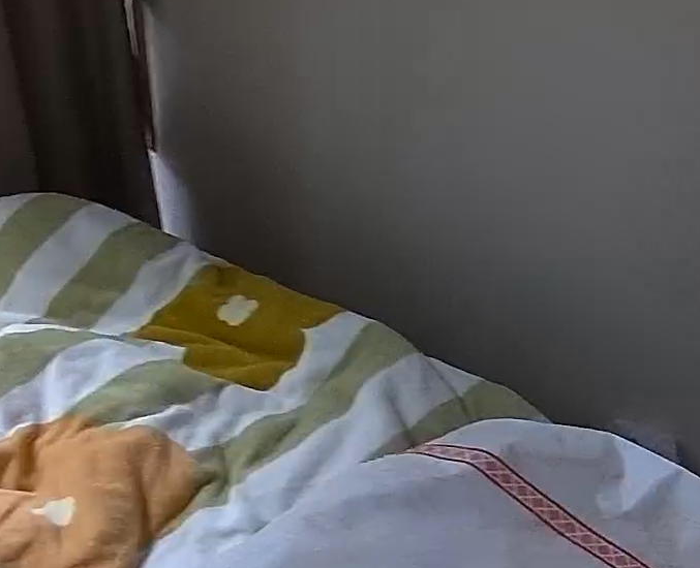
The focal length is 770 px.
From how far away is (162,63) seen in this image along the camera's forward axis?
4.533 feet

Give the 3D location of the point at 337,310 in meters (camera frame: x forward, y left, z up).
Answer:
(0.929, 0.015, -0.032)

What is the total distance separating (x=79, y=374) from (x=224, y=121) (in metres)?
0.65

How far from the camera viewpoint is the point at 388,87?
1.07 m

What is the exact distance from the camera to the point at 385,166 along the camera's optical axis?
1.13m

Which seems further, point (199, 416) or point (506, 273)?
point (506, 273)

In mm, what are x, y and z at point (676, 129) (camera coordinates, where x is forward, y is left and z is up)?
(818, -373, 193)

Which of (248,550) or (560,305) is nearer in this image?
(248,550)

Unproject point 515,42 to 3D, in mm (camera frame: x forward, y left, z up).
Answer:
(921, -211, 308)

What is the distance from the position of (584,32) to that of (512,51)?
4.07 inches

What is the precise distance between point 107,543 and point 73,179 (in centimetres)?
94.5

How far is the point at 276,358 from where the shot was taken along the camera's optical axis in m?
0.89

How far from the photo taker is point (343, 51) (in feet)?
3.62

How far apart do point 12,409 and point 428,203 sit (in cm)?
62.5

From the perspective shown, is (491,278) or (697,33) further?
(491,278)

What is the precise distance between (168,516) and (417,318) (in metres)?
0.59

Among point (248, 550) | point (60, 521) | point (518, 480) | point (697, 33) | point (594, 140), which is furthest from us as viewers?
point (594, 140)

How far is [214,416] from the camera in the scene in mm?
789

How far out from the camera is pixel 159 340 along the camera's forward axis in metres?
0.94

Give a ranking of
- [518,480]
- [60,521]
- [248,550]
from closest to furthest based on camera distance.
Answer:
[248,550] → [518,480] → [60,521]

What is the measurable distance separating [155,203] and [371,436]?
3.060ft

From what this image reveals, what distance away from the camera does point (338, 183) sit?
3.932 feet

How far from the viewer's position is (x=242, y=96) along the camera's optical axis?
4.186ft
